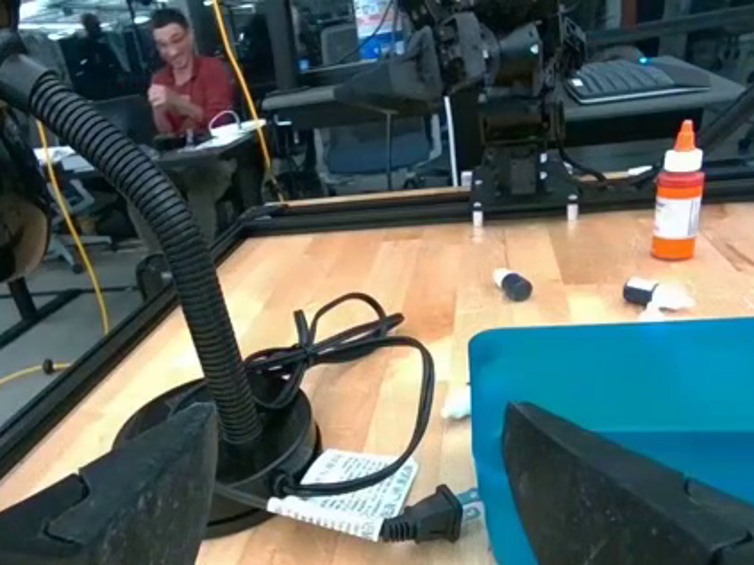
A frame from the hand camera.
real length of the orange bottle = 0.121 meters
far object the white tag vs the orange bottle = the orange bottle
